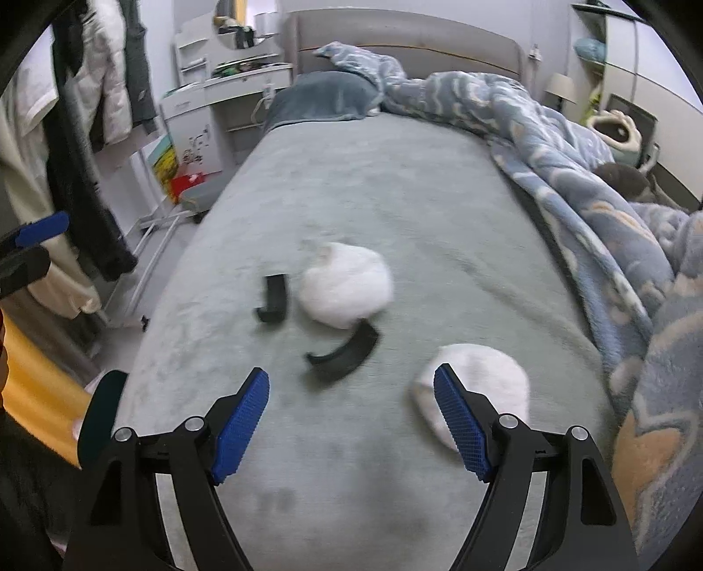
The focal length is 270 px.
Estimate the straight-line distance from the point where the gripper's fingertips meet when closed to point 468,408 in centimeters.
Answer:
6.3

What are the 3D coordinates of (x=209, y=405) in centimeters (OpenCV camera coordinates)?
(-10.0, 7.8, 16.1)

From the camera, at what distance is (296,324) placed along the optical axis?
8.22 inches

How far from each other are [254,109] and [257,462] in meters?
1.809

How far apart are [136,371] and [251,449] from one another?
5.74 inches

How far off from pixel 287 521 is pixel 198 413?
0.096 metres

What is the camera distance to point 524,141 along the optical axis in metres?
0.365

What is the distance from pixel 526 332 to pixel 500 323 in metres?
0.026

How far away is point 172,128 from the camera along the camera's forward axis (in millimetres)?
1090

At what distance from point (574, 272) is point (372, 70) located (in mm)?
1111

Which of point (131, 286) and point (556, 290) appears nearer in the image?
point (556, 290)

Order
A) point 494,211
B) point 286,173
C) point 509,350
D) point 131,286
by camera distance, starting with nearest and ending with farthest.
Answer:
1. point 509,350
2. point 494,211
3. point 286,173
4. point 131,286

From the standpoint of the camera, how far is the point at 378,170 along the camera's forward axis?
0.412 m

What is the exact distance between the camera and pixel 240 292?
235 mm

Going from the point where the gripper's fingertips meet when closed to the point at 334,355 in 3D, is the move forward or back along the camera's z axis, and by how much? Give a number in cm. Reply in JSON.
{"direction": "forward", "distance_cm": 5.1}

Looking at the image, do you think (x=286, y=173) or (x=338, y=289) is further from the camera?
(x=286, y=173)

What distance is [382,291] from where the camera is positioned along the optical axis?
0.635 feet

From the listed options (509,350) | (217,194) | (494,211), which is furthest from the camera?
(217,194)

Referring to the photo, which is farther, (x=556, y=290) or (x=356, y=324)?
(x=556, y=290)

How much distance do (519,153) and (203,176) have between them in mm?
1638

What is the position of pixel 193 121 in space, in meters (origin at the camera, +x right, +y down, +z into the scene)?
(-0.899, -0.999, 1.103)

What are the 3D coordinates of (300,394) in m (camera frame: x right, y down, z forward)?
(-0.034, 0.066, 0.169)

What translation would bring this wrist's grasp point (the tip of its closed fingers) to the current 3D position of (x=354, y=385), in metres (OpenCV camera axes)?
(0.001, 0.023, 0.045)

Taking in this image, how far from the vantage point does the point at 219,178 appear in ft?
4.077

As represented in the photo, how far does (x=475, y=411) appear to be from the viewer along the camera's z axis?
77mm

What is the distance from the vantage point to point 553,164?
30.6cm

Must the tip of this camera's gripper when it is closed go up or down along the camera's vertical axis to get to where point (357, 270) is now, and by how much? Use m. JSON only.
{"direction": "up", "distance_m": 0.054}
